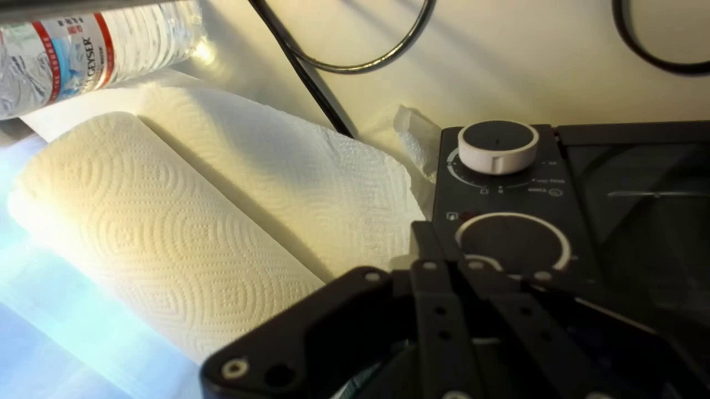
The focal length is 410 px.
the spot at (661, 60) vs the spot at (17, 75) nearer = the spot at (17, 75)
shallower of the spot at (266, 90) and the spot at (691, 168) = the spot at (691, 168)
the spot at (495, 27) vs the spot at (197, 56) farther = the spot at (197, 56)
the spot at (691, 168) ↔ the spot at (197, 56) distance = 0.33 m
depth of the spot at (272, 56) = 0.30 m
3D dist the spot at (17, 75) to the spot at (266, 90) = 0.15 m
